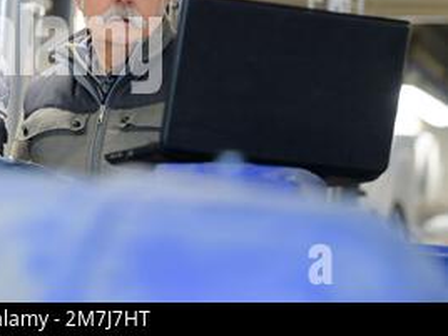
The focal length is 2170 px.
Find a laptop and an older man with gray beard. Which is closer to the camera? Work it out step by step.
Laptop: pixel (280, 87), depth ~ 321.9 cm
Older man with gray beard: pixel (107, 47), depth ~ 465.5 cm
Comparison: 321.9 < 465.5
Answer: laptop
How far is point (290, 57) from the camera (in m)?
3.25
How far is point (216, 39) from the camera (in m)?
3.29
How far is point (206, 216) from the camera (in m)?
2.65
